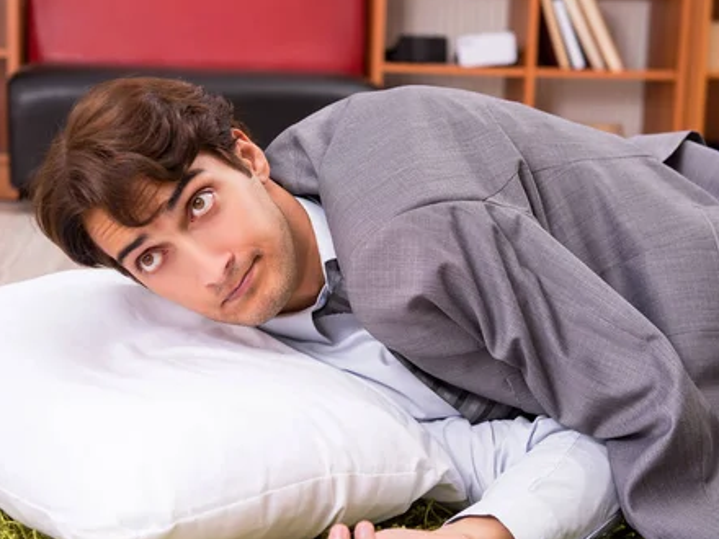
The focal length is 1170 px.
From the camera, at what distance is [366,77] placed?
4.06 m

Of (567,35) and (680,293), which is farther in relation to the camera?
(567,35)

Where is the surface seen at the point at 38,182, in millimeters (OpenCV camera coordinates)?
(-345, -94, 1250)

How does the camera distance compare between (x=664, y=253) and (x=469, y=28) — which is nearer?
(x=664, y=253)

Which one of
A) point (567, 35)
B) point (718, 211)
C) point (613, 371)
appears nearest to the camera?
point (613, 371)

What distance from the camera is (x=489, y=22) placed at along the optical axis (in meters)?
4.44

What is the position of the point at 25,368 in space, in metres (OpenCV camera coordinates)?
(-0.34, 0.10, 1.18)

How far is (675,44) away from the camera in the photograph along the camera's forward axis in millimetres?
4285

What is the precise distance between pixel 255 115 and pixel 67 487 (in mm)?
2598

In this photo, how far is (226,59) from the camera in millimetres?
4199

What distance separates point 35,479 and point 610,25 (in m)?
3.82

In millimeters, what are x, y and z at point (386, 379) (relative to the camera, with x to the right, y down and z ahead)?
(30, 124, 1314)

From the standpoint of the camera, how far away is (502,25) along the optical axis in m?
4.45

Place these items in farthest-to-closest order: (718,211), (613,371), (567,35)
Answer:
(567,35) > (718,211) > (613,371)

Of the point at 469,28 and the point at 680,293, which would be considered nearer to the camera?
the point at 680,293

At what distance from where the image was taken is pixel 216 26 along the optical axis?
4.20 meters

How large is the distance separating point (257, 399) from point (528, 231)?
1.02 feet

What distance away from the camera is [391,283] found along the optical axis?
113cm

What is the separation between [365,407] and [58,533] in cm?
33

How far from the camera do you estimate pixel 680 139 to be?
154cm

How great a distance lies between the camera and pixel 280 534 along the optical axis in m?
1.09

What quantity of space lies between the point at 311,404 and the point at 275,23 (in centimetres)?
324

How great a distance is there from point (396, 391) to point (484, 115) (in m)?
0.33
